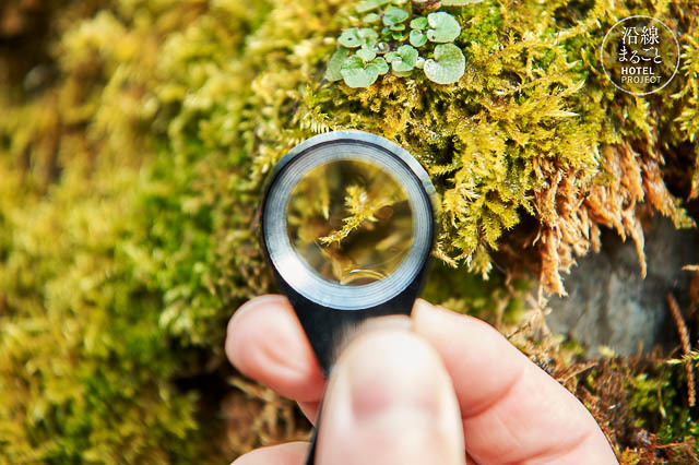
Depth-wise, of the brown twig seen at [684, 346] and the metal lens rim seen at [330, 155], the nearer is the metal lens rim.
Measured in 3D, the distance from pixel [23, 225] to the magnifying glass lens seen at [350, 222] is 7 centimeters.
The z-distance from the camera to the magnifying glass lens seen at [350, 222] is 10 centimeters.
distance from the brown twig seen at [684, 346] to the metal lens rim seen at [330, 155] is roughly 7 centimeters
From pixel [199, 310] to the small green leaf seen at [446, 64] it is 6 centimeters.
The depth of the small green leaf seen at [446, 64] is 10 centimeters.
From the viewpoint of this photo, pixel [23, 225] is 13 centimeters away.
